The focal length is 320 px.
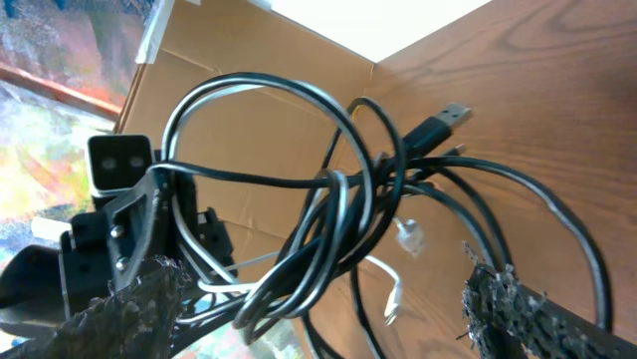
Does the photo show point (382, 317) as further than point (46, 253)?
Yes

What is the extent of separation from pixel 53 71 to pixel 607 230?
1.106 m

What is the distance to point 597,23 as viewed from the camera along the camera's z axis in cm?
36.4

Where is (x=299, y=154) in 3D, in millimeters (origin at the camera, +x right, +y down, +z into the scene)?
(-49, -71, 972)

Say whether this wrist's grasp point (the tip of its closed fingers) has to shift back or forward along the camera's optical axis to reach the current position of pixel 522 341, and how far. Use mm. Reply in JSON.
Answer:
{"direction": "back", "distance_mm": 21}

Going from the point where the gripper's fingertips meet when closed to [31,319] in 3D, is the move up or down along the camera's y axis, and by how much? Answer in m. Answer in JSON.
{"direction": "down", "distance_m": 0.068}

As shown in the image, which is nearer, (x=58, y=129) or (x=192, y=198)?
(x=192, y=198)

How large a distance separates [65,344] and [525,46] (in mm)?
565

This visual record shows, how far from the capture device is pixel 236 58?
0.899 m

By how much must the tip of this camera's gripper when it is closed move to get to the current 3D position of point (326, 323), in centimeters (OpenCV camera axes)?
(2.6, 28.5, 61.2)

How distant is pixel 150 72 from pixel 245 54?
10.04 inches

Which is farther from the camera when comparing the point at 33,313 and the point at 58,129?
the point at 58,129

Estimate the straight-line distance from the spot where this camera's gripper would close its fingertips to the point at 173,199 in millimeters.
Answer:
104

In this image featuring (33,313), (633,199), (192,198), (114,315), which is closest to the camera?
(114,315)

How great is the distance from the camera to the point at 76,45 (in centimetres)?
81.2

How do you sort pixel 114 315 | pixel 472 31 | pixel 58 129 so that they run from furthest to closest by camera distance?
1. pixel 58 129
2. pixel 472 31
3. pixel 114 315

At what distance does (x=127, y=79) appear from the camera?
2.777 ft

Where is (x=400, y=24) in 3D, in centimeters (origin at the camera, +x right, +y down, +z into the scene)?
(19.8, -35.6, 74.7)

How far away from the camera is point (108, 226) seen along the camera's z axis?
7.80 inches

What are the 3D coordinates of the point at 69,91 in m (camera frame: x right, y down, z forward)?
(-0.630, -0.221, 0.818)

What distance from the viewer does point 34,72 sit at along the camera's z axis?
0.799 m

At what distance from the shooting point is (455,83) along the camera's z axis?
1.899 feet

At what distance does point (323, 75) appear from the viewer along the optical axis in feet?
3.174

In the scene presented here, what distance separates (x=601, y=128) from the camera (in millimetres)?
320

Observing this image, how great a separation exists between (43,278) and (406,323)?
1.443ft

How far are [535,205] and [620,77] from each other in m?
0.149

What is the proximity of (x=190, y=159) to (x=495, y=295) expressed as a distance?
90.6cm
